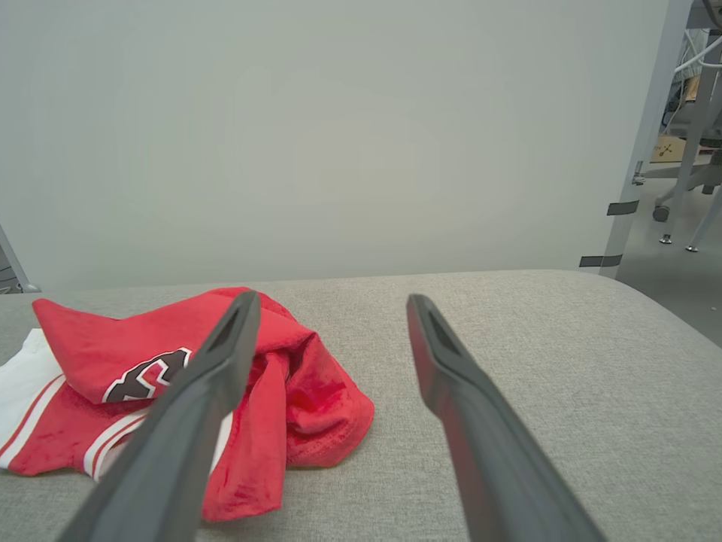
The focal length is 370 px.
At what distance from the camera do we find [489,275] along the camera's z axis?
491mm

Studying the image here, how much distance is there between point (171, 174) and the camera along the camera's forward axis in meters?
0.622

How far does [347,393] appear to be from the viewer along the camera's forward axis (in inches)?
10.04

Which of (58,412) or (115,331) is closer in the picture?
(58,412)

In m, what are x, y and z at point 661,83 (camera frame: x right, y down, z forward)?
(0.421, -0.263, 0.543)

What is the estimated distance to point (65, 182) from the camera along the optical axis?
636mm

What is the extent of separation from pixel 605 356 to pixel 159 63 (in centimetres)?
69.1

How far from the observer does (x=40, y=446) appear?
228 millimetres

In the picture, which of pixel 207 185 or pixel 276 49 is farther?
pixel 207 185

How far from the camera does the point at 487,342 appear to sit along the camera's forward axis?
0.349 meters

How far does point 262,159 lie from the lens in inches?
23.89

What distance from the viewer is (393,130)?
22.90 inches

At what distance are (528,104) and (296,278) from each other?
18.72 inches

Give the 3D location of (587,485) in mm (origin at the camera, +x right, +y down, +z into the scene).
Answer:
(133, 127, 228)

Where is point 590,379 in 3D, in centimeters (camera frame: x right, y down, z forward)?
(18.2, 8.6, 31.0)

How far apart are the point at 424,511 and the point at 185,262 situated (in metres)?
0.647

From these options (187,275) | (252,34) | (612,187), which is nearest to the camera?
(252,34)

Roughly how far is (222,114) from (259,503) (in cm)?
56.8

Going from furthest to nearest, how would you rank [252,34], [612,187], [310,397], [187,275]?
[187,275] → [612,187] → [252,34] → [310,397]

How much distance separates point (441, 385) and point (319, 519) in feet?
0.572

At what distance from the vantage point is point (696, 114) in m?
1.470

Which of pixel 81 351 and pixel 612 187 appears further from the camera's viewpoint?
pixel 612 187

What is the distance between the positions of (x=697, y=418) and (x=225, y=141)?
0.649 m
